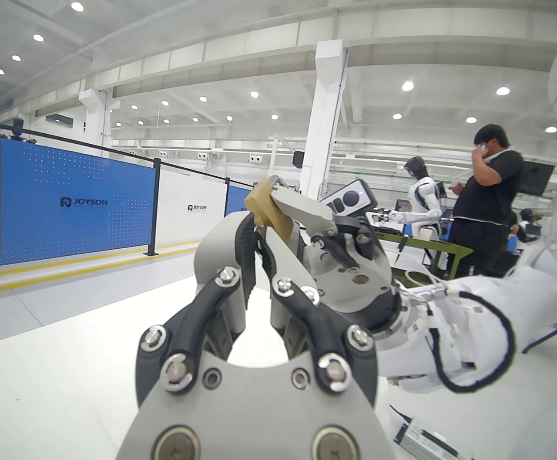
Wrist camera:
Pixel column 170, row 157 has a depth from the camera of 689.4 cm.
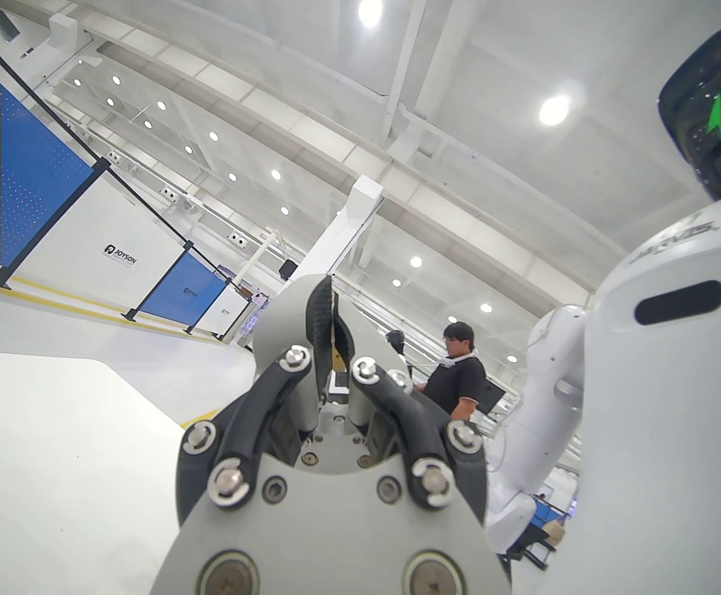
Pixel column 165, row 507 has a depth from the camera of 35.7 cm.
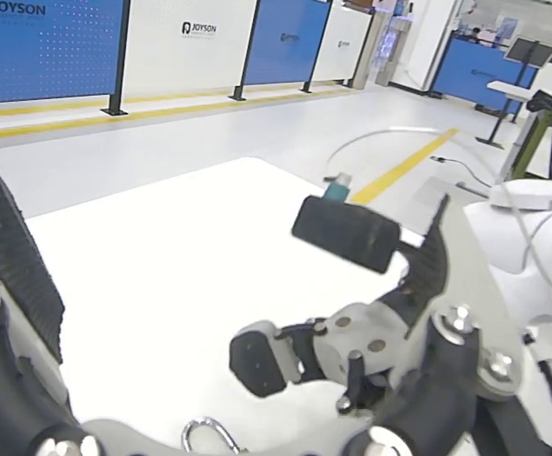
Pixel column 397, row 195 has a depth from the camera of 279.5 cm.
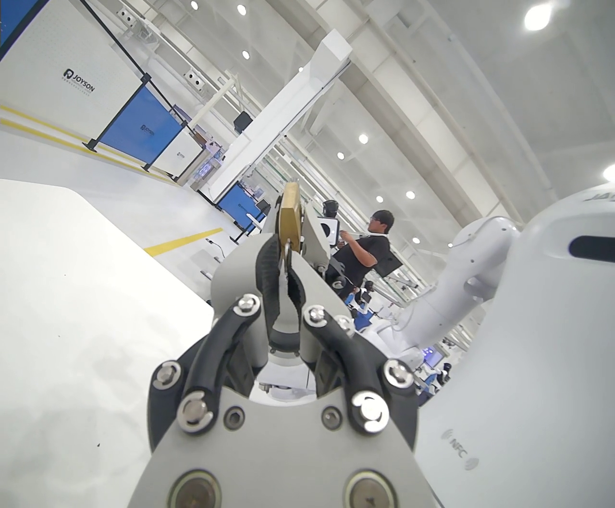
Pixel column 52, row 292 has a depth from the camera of 29.9 cm.
